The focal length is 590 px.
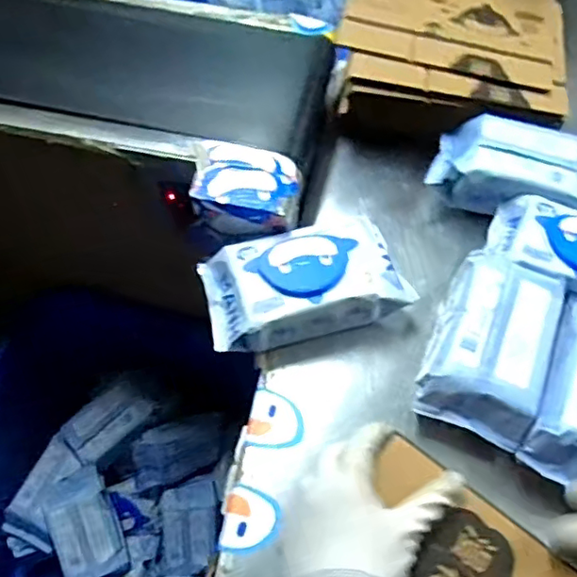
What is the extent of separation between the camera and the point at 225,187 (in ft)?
2.143

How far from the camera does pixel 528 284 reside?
619 millimetres

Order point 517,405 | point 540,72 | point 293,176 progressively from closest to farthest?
1. point 517,405
2. point 293,176
3. point 540,72

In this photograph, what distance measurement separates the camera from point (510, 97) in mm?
741

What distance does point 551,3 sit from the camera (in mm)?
819

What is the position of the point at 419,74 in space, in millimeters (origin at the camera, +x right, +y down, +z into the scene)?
(164, -268, 744)

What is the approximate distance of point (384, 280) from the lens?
2.083 feet

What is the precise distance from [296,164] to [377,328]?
0.210 meters

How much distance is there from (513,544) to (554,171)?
1.503ft

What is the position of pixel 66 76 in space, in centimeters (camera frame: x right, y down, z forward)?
(-28.0, -26.7, 76.9)

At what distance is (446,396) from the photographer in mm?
579

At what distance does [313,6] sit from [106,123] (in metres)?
0.673

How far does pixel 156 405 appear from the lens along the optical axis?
111.9cm

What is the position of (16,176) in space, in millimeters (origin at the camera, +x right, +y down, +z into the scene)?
(-549, -224, 1225)

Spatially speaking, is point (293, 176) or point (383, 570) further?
point (293, 176)

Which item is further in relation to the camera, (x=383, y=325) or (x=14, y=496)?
(x=14, y=496)

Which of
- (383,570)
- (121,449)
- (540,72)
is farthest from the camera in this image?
(121,449)

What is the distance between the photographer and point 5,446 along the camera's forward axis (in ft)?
3.703

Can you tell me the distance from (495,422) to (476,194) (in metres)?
0.286

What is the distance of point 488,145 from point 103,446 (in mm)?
839

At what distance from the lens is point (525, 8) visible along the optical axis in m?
0.811

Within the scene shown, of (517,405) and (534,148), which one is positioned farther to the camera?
(534,148)

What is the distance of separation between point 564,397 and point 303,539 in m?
0.310
